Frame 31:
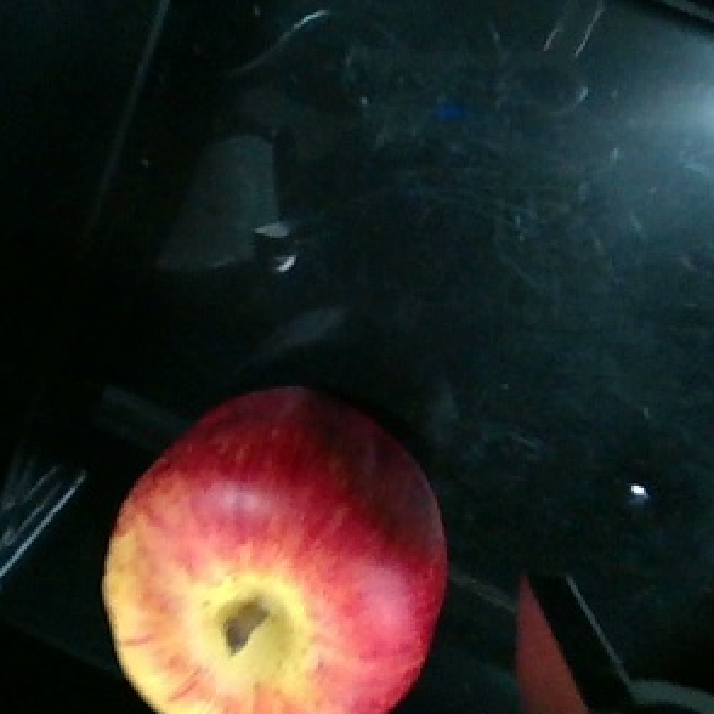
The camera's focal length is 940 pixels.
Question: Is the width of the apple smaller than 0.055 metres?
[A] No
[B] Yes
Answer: [A] No

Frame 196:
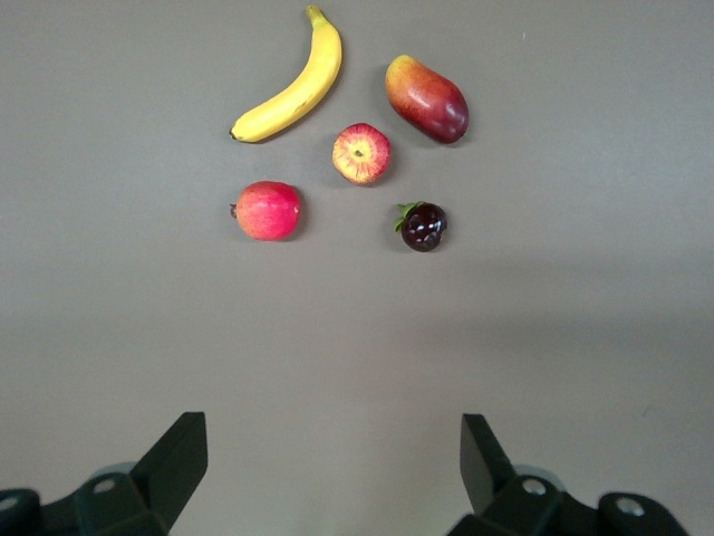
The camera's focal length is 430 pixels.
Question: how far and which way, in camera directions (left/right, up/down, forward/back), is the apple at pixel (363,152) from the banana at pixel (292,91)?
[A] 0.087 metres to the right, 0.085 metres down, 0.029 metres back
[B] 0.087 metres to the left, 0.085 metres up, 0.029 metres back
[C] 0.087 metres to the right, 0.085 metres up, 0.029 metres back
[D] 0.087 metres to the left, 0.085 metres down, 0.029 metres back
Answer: [A] 0.087 metres to the right, 0.085 metres down, 0.029 metres back

